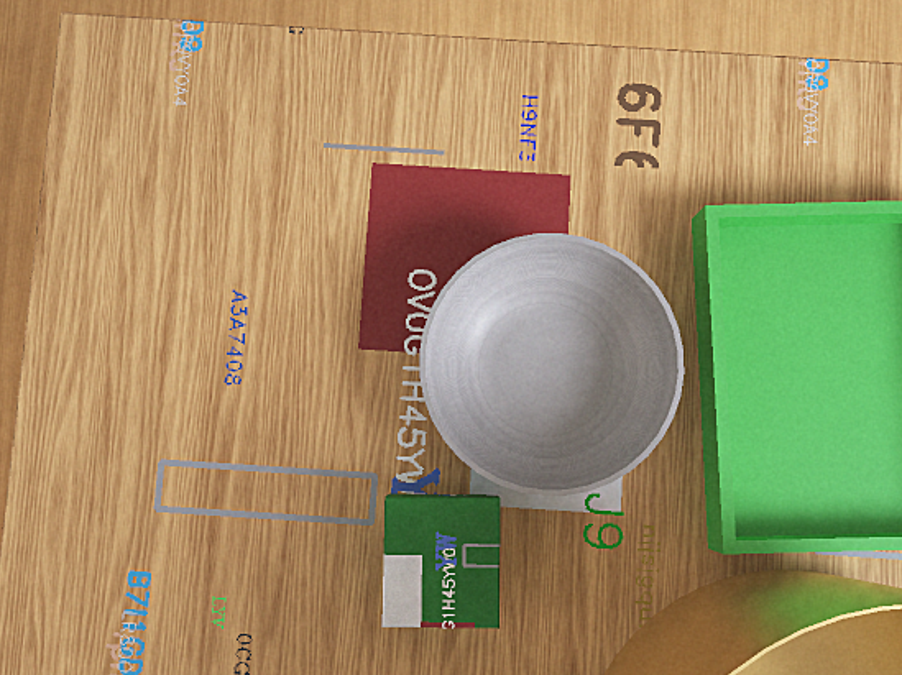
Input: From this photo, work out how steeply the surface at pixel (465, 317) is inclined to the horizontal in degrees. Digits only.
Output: 44
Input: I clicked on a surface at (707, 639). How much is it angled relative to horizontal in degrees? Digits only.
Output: 88
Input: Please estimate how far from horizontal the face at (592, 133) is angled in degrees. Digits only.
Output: 0
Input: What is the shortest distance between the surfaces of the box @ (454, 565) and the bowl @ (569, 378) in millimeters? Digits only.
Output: 6
